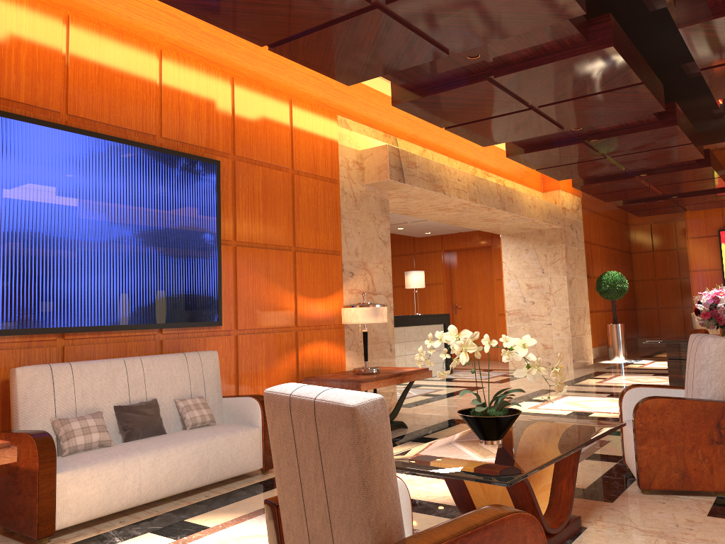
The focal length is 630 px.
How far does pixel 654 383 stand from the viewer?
9.41m

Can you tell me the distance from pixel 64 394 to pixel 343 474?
2.96 metres

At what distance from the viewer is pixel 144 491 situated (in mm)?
3886

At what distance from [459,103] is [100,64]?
338 cm

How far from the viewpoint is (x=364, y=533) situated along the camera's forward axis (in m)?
1.65

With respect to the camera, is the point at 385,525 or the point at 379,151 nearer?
the point at 385,525

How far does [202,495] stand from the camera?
14.0 ft

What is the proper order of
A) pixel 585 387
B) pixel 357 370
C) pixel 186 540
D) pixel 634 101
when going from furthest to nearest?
pixel 585 387 > pixel 634 101 > pixel 357 370 > pixel 186 540

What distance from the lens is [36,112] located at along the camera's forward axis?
4341 mm

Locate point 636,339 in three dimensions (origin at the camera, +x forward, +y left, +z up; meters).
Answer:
(17.68, -7.71, -2.61)

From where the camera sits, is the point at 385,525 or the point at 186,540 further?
the point at 186,540

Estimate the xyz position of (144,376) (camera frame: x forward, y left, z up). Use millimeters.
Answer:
(4484, 1556, -926)

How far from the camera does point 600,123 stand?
7.26 metres

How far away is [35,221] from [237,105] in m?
2.28

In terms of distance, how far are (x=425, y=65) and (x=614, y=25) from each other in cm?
161

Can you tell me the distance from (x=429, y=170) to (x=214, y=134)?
3.33m

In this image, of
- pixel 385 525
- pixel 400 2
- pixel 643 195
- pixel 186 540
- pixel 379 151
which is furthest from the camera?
pixel 643 195

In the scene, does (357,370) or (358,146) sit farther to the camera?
(358,146)

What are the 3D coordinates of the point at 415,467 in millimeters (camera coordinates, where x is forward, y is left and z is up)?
(2812, -240, -987)

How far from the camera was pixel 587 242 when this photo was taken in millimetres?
14672

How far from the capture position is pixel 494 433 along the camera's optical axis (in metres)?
3.19

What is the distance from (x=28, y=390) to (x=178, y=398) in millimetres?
1091

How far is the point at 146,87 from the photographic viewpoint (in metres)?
5.07
